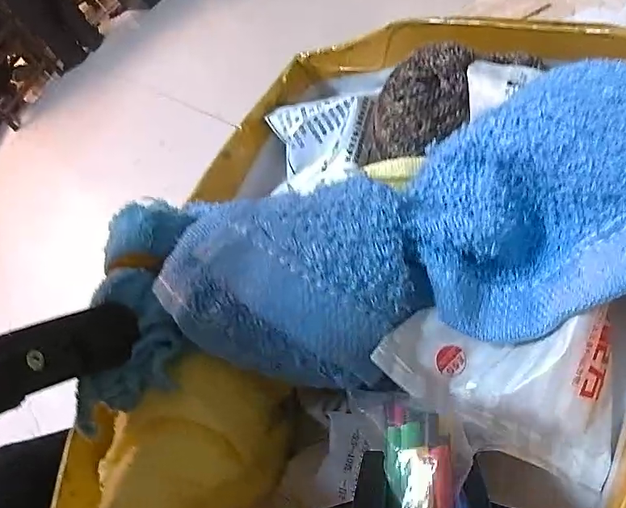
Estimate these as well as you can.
the yellow cloth at (x=181, y=469) camera distance	13.6 cm.
Euclidean distance the yellow cloth at (x=181, y=469) to the grey knitted ball at (x=423, y=90)	14.4 cm.
the spot at pixel (x=309, y=229) / the spot at pixel (x=137, y=459) distance	8.6 cm.
range the spot at pixel (x=423, y=48) to the spot at pixel (x=556, y=305)	10.6 cm.
camera-to-grey knitted ball at (x=423, y=90) distance	16.2 cm.
the spot at pixel (x=137, y=459) distance from viewpoint	13.6 cm.
